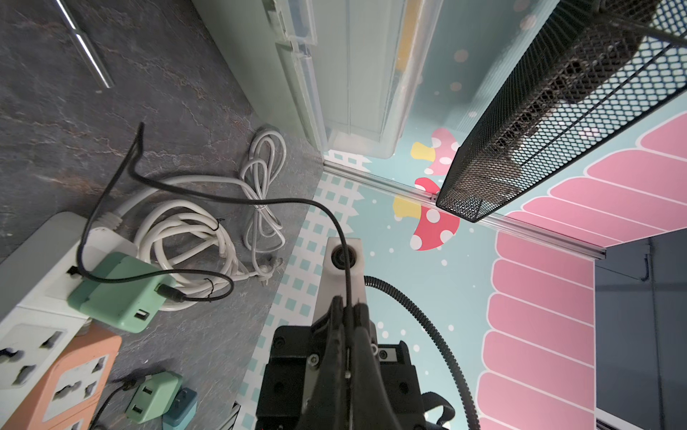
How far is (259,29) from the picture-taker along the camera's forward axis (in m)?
0.20

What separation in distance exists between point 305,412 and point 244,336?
1.995ft

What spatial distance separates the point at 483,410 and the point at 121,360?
32.07 inches

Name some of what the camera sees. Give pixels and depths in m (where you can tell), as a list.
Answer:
- black cable (208, 197)
- green adapter (119, 294): 0.167 m

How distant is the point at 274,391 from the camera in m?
0.15

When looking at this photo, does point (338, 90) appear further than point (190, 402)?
No

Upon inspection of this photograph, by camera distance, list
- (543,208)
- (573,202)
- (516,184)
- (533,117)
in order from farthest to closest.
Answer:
(543,208) > (573,202) > (516,184) > (533,117)

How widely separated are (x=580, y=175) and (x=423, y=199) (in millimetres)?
397

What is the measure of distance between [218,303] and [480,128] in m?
0.51

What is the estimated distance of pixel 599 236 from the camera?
0.72 metres

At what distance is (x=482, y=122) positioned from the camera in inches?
15.50

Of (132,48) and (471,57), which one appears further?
(471,57)

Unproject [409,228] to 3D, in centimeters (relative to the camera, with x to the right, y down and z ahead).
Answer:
(21.7, 6.3, 82.7)

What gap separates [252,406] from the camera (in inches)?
26.68

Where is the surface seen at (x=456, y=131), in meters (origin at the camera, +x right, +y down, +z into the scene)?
(0.252, -0.166, 0.551)

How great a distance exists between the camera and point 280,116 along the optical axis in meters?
0.32

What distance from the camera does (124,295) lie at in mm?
167

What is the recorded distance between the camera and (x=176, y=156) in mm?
250
